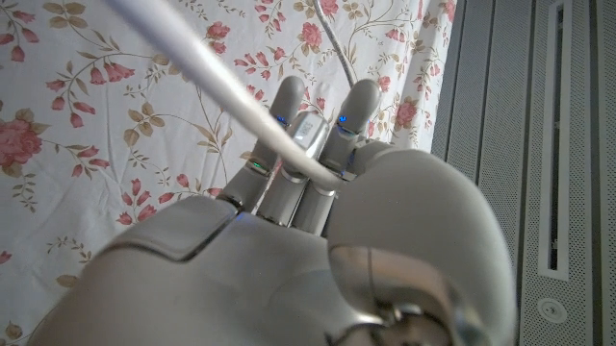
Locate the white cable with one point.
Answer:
(222, 91)

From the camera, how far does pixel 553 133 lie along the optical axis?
2.999 ft

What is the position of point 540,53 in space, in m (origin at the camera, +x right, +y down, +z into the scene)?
(1.124, -0.579, 1.052)

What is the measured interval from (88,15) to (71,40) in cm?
4.5

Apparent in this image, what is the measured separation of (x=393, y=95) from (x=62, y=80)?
61.6 centimetres

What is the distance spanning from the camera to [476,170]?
3.803 ft

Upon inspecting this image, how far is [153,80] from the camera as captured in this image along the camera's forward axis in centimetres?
36.0

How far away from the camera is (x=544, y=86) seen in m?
0.995

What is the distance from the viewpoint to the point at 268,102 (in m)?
0.427

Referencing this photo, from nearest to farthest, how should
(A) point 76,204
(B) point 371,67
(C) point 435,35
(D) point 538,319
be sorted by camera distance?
(A) point 76,204 → (B) point 371,67 → (C) point 435,35 → (D) point 538,319

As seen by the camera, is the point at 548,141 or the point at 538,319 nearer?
the point at 538,319

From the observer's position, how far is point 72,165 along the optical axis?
12.53 inches

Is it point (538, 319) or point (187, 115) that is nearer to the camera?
point (187, 115)

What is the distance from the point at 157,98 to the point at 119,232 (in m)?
0.208

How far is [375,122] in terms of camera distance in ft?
1.637

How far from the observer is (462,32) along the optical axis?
5.059ft

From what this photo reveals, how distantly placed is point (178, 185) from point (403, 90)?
0.568m

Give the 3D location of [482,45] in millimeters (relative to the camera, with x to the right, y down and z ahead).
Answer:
(1086, -794, 1360)
